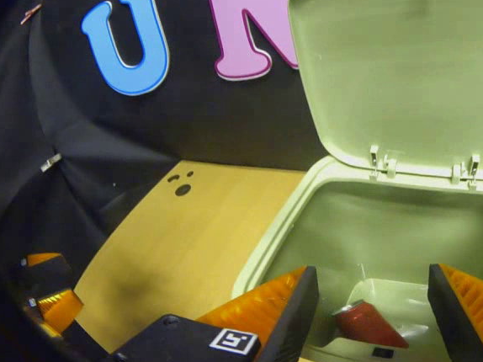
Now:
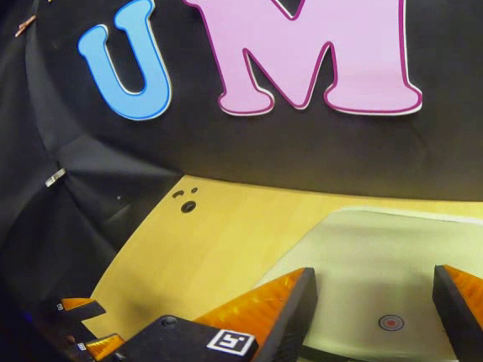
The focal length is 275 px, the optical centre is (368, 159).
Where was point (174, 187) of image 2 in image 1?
[170, 172]
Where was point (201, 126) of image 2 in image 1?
[197, 101]
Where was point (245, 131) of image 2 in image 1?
[241, 102]
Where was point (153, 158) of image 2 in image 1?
[150, 142]
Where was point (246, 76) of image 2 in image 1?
[245, 37]
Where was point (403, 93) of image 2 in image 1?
hidden
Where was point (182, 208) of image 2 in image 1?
[176, 191]
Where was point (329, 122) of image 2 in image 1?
hidden
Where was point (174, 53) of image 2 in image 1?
[175, 22]
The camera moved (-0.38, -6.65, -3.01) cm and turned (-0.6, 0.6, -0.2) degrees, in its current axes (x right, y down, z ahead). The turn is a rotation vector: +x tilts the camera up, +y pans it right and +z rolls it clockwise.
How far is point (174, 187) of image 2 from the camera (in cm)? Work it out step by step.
In image 1: (170, 172)
Lens distortion: too large to triangulate
Depth by eye ≈ 74.7 cm
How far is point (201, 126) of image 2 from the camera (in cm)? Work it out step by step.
In image 1: (197, 101)
Lens distortion: too large to triangulate
Depth by eye ≈ 49.4 cm
